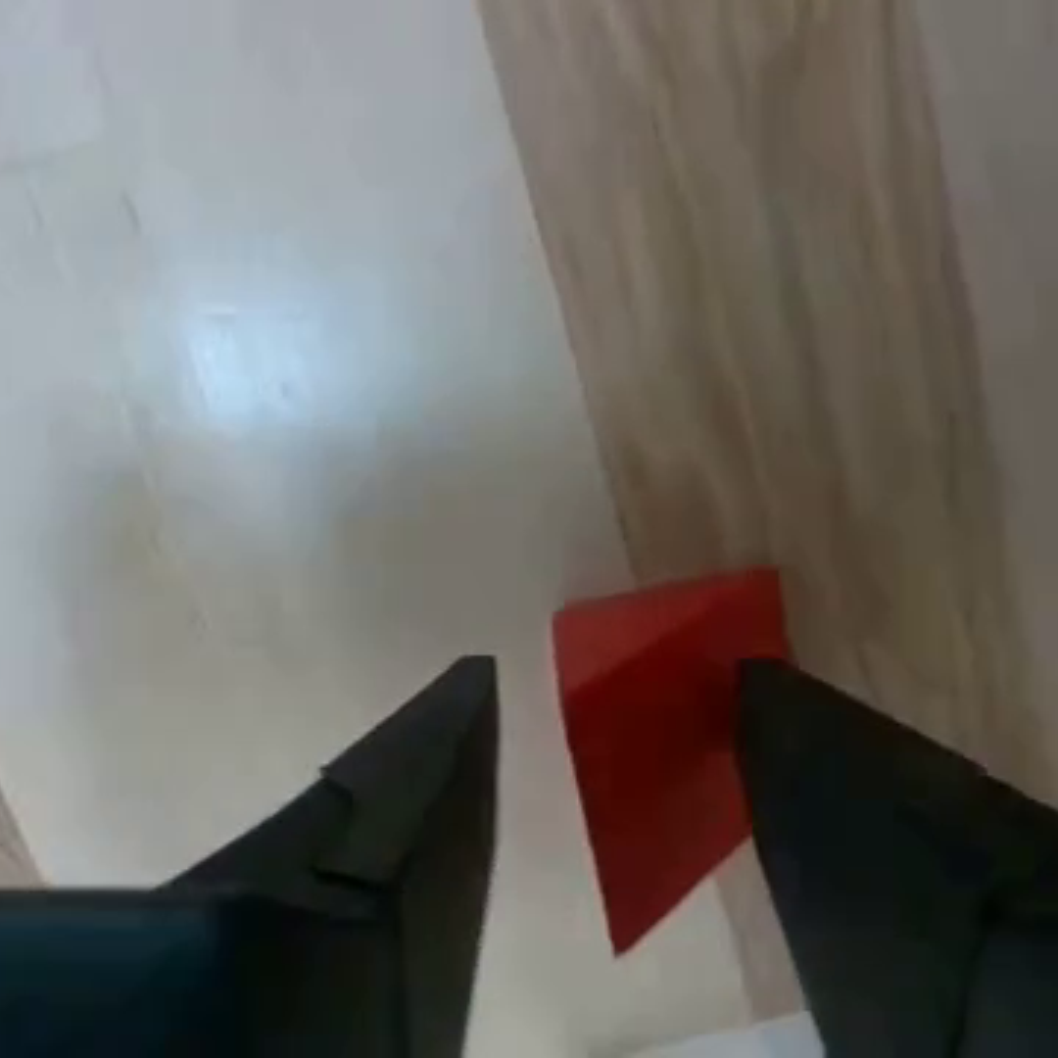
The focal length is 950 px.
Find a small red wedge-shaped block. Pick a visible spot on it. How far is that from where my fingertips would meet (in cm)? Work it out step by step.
Where the fingertips would meet: pixel (614, 704), depth ≈ 11.0 cm
Small red wedge-shaped block: pixel (671, 733), depth ≈ 10.4 cm
Forward = object depth − fingertip depth = 10.4 − 11.0 = -0.6 cm
Right of the fingertips ≈ 0.6 cm
Down from the fingertips ≈ 0.2 cm
Distance = √(forward² + right² + down²) = √((-0.6)² + 0.6² + 0.2²) = 0.9 cm
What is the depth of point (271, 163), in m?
0.11
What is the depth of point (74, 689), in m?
0.12
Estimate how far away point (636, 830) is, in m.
0.10
